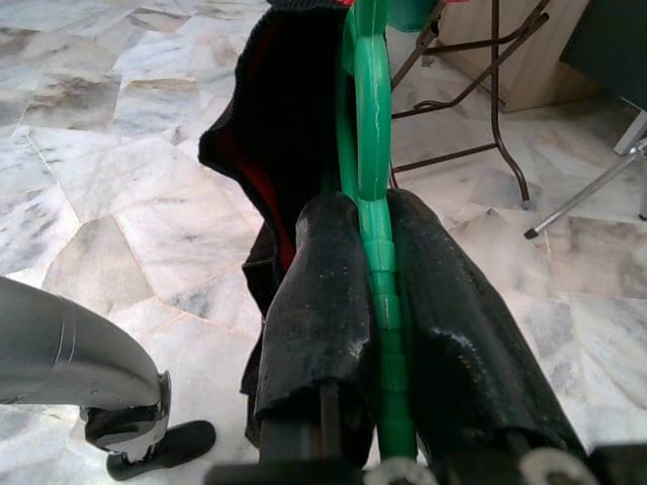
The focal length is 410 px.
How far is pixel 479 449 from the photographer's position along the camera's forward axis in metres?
0.066

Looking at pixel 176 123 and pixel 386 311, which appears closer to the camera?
pixel 386 311

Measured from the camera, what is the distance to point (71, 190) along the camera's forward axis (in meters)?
1.186

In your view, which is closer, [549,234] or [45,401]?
[45,401]

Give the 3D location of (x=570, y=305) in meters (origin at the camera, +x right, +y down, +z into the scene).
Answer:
(0.636, 0.169, 1.038)

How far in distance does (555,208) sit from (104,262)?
1.323m

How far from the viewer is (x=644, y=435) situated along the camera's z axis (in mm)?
839

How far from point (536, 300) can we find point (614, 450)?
3.633 ft

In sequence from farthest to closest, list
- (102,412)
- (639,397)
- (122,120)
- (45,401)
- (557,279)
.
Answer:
(122,120) → (557,279) → (639,397) → (102,412) → (45,401)

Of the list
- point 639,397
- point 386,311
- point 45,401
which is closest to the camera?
point 386,311

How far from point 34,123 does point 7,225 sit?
47.5 centimetres

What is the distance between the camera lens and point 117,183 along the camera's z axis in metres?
1.220

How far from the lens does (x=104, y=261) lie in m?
1.036

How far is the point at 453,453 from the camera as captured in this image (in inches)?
2.62

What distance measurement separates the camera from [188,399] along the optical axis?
32.61 inches

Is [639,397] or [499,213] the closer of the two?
[639,397]

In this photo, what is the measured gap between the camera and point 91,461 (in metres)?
0.745

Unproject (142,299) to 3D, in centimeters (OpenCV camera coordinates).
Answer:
(-43.3, 14.4, 97.3)

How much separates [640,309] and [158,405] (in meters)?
1.162

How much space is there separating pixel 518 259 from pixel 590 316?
221 mm

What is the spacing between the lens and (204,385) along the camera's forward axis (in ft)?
2.795

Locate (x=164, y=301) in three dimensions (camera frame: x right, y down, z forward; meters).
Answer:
(-0.381, 0.149, 0.976)

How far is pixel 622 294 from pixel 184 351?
3.670 feet
